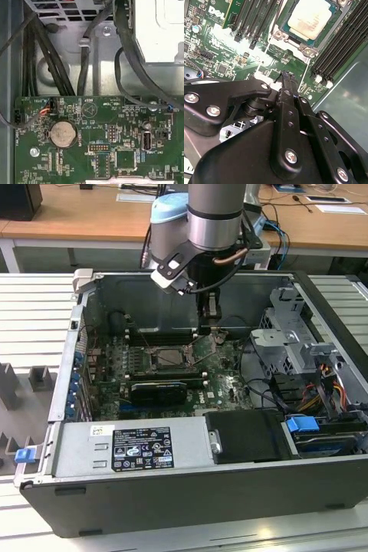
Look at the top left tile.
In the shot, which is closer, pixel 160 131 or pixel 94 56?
pixel 160 131

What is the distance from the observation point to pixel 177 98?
231mm

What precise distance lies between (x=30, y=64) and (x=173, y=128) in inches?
5.14

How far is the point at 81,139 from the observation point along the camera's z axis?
235 millimetres

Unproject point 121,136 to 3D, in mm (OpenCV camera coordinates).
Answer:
(23, 35, 232)

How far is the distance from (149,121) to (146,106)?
0.01m

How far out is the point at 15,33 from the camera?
0.23 meters

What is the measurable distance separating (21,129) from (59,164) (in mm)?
42

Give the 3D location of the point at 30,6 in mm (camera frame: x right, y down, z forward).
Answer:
(-44, -61, 222)

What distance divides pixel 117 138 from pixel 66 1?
0.11m

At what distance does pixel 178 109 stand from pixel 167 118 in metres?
0.01

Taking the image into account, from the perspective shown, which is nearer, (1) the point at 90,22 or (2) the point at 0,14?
(2) the point at 0,14

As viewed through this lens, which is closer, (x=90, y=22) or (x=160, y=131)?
(x=160, y=131)

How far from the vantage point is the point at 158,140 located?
229 millimetres

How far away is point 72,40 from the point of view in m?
0.26

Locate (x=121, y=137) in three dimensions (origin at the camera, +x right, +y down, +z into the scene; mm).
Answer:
(23, 36, 232)

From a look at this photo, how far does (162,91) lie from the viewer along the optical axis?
187mm

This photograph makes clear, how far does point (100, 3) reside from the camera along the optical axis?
215 mm

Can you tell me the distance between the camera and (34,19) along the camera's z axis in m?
0.25

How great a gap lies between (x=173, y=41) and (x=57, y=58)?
4.76 inches

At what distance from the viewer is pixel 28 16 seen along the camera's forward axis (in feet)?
0.77
